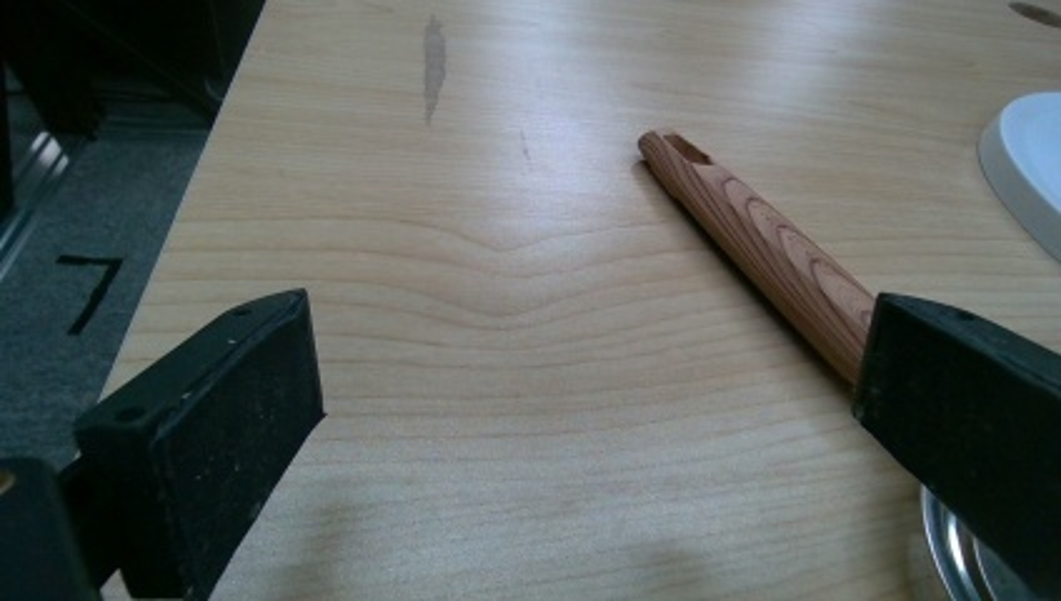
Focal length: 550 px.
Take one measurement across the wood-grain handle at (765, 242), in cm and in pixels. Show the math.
Actual size: about 2.0 cm
Opposite edges: (740, 267), (789, 220)
Apparent size = sqrt((789 - 740)^2 + (267 - 220)^2) = 68 px
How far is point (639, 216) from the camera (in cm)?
18.3
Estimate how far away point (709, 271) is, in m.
0.171
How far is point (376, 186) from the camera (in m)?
0.174
